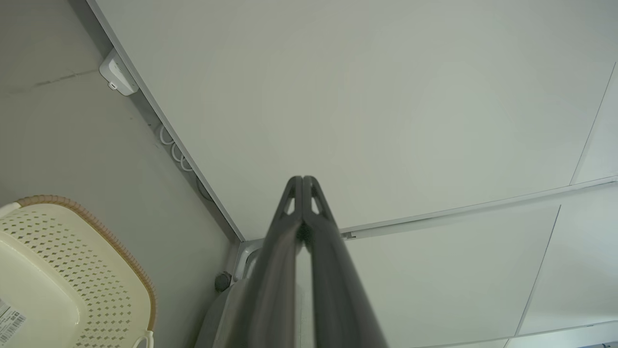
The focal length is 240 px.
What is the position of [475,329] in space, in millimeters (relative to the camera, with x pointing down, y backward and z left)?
(933, -1300, -962)

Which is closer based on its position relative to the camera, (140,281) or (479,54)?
(140,281)

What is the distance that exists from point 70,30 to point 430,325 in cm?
189.0

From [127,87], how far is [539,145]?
3.862 ft

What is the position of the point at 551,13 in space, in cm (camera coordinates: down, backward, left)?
(-34.4, -49.9, -55.3)

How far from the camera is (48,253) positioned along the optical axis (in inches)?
14.34

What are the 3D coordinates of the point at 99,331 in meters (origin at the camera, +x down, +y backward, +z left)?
(0.290, -0.394, 0.363)

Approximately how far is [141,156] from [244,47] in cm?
40.8

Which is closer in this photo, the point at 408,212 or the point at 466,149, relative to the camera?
the point at 466,149

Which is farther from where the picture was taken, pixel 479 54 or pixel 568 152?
pixel 568 152

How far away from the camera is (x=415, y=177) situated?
756mm

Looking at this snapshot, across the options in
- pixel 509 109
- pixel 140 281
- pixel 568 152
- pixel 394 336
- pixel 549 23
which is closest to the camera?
pixel 140 281

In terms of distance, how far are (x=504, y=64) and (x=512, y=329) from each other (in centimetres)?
158.0

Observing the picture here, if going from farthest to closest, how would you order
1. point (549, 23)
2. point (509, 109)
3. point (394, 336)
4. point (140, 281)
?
point (394, 336), point (509, 109), point (549, 23), point (140, 281)

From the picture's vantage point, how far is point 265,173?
761mm

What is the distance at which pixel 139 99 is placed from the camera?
684 mm

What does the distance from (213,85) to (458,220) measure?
920 millimetres

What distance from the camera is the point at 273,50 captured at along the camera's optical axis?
0.563 m

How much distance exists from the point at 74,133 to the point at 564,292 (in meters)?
1.975

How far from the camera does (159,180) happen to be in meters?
0.691

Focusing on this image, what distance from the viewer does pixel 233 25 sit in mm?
534

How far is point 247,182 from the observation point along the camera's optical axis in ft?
2.570

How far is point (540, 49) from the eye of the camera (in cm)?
53.9
